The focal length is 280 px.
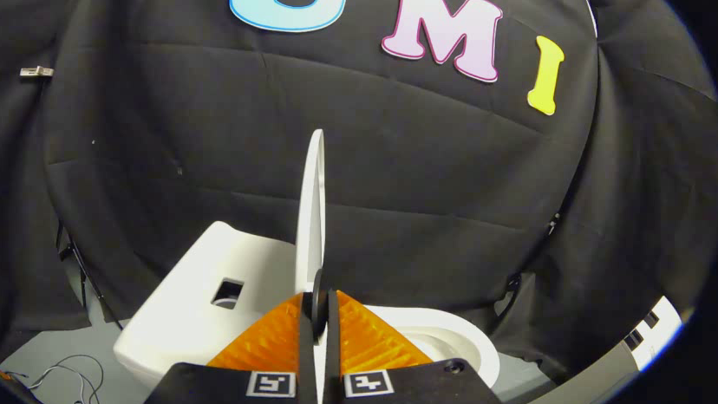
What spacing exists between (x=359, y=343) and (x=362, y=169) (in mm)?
666

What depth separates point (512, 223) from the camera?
96.0 cm

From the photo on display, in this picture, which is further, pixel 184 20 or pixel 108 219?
pixel 108 219

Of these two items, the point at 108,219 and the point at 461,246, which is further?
the point at 461,246

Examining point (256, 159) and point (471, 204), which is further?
point (471, 204)

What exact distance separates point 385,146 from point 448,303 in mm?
809

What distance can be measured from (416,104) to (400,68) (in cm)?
11.9

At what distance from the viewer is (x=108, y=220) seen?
24.58 inches

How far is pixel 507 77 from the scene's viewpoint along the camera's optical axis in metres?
0.72

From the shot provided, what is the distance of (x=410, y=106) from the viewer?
0.70 meters

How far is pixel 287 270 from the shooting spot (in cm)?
44.7

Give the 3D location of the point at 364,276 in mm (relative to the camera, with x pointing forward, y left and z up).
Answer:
(905, -23, -279)

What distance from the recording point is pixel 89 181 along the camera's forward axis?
1.829 ft

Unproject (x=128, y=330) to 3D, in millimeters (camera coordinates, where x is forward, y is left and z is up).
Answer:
(197, 236, -168)

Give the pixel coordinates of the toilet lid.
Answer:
(311, 206)

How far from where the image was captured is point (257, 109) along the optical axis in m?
0.61

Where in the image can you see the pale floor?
[45, 362]

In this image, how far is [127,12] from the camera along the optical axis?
375 millimetres

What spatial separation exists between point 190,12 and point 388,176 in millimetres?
729
